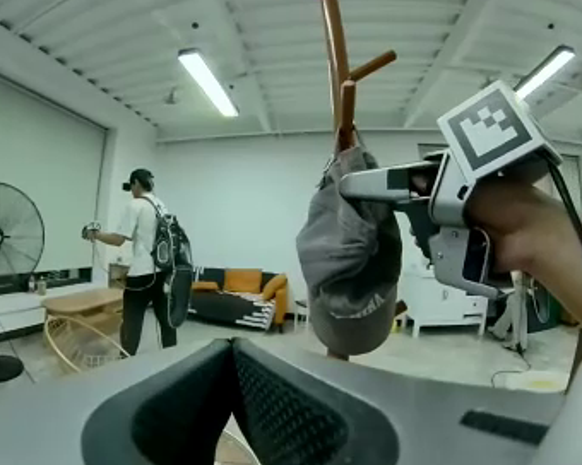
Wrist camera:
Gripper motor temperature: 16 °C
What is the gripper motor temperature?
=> 16 °C
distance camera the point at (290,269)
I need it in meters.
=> 4.43
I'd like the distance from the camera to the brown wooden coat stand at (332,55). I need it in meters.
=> 0.45
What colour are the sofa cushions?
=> The sofa cushions are orange.
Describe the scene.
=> A hand-held gripper with a patterned marker cube is at a cap hanging on a wooden stand in a bright room. To the left, a person wearing a headset and a backpack stands near a large fan. A sofa with cushions is against the back wall.
